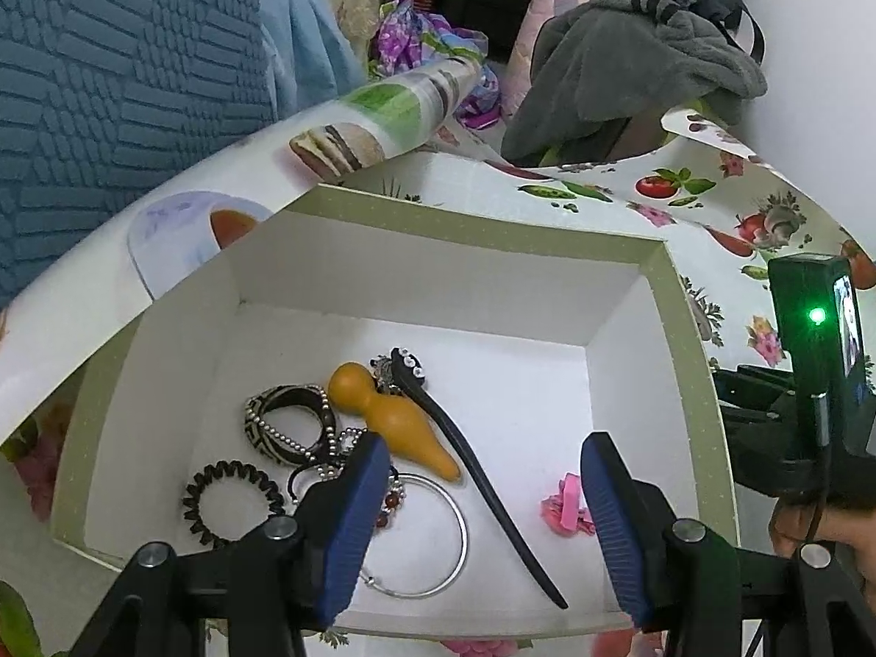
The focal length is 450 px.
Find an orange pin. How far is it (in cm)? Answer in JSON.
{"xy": [393, 417], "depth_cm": 22.7}
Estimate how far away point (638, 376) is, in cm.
22.9
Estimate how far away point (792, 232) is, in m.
0.50
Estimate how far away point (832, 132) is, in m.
0.58
